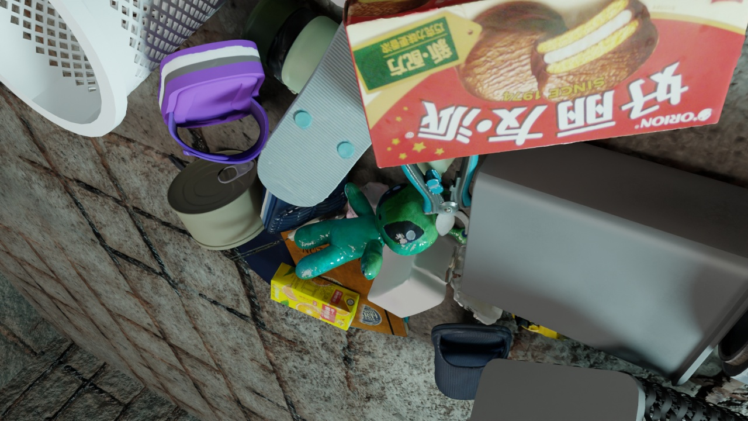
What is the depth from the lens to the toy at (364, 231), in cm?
58.7
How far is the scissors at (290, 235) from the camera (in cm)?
68.7
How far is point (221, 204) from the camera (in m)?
0.708
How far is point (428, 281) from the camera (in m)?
0.584
